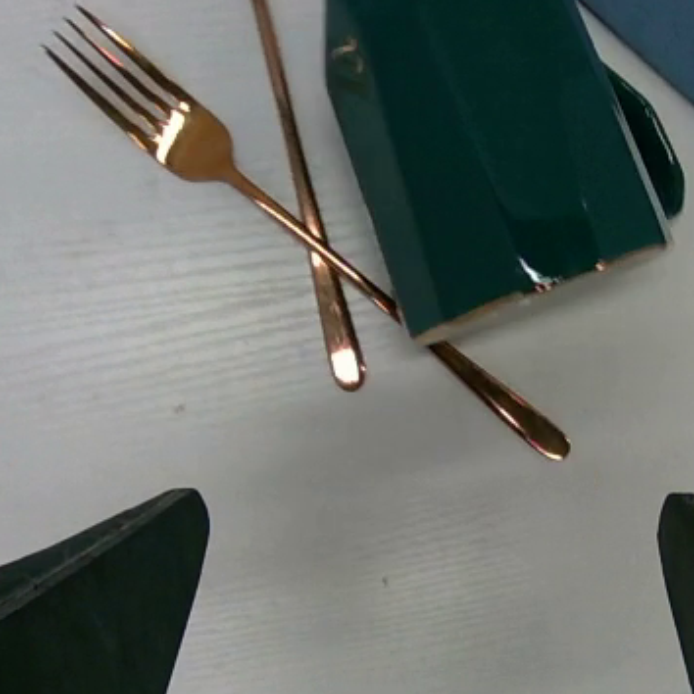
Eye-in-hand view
The left/right displacement of the dark green mug relative to the tool tip is 0.02 m to the right.
To line the gripper up with the copper fork at (151,108), it needs to move 0.10 m to the left.
